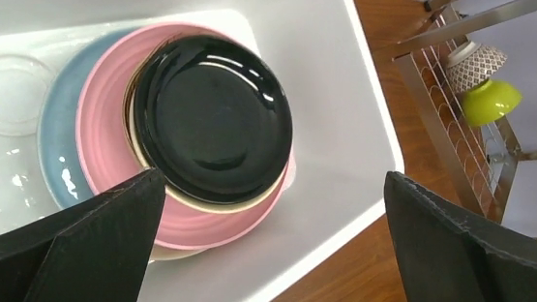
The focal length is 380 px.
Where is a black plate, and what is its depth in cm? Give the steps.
Position in the image: (214, 122)
Edge pixels: (212, 37), (212, 202)
Apparent size = 202 - 37 = 165 px
Actual size ≈ 14.6 cm
Depth = focal length × actual size / apparent size = 380 × 14.6 / 165 = 33.6 cm
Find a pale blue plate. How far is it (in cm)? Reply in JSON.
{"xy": [68, 185], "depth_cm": 27.2}
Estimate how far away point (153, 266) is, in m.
0.345
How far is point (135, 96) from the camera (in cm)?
28.5
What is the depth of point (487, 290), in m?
0.072
